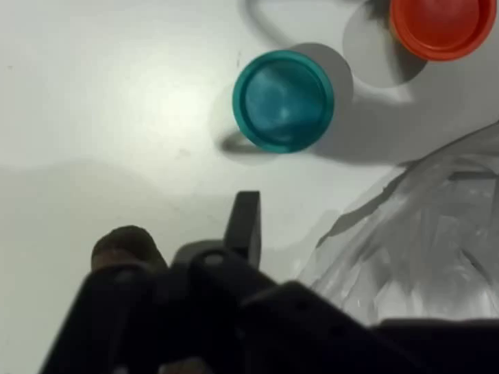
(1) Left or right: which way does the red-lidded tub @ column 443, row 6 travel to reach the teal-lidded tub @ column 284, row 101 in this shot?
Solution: left
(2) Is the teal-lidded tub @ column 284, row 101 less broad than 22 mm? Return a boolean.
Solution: false
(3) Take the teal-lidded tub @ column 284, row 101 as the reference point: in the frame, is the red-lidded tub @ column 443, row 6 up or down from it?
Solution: up
